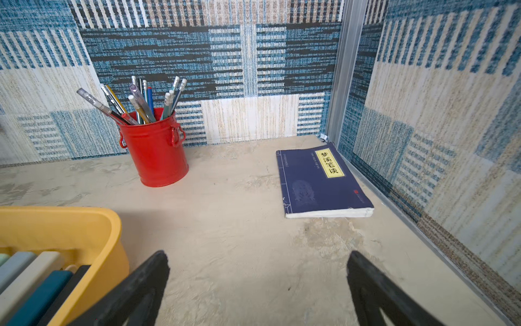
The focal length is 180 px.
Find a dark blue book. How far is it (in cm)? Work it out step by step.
Position in the image: (323, 191)
Edge pixels: (281, 189), (354, 179)
Apparent span = sqrt((354 - 281)^2 + (189 - 179)^2) = 74 px
Actual span: about 13.0 cm
Distance from the camera = focal length * actual span / apparent span = 180 * 13.0 / 74 = 31.6 cm
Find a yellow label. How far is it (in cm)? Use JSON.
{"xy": [333, 171], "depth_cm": 34.7}
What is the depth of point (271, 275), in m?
0.210
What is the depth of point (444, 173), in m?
0.263
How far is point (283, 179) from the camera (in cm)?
34.2
